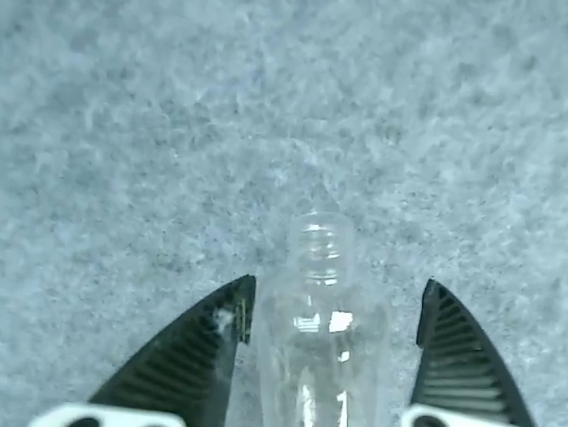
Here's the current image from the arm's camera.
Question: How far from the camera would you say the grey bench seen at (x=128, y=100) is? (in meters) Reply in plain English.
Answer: The depth is 0.125 meters.

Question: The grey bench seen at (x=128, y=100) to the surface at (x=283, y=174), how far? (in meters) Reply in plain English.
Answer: Best guess: 0.051 meters.

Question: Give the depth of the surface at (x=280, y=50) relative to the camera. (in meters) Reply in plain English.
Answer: Close to 0.119 meters.

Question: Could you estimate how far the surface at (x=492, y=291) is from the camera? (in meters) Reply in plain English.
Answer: Somewhere near 0.143 meters.

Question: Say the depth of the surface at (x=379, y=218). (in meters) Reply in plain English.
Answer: I'd say 0.135 meters.

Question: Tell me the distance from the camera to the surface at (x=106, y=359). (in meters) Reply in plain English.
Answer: Close to 0.157 meters.

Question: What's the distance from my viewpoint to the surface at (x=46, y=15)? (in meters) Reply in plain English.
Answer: Estimated at 0.118 meters.

